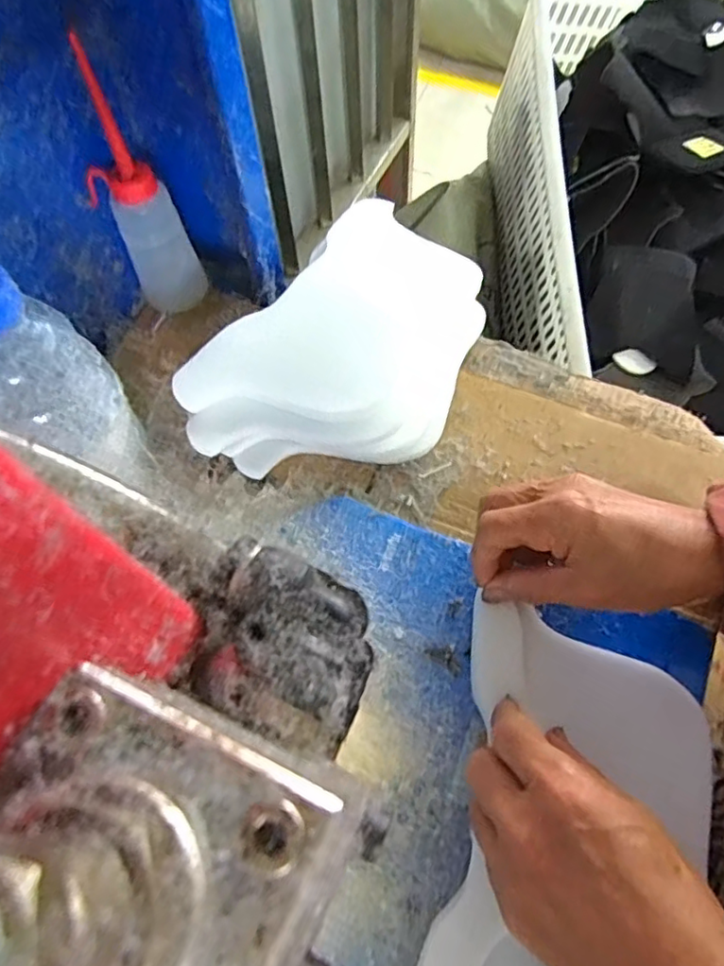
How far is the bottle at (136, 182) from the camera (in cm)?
44.1
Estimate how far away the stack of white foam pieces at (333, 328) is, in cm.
45.3
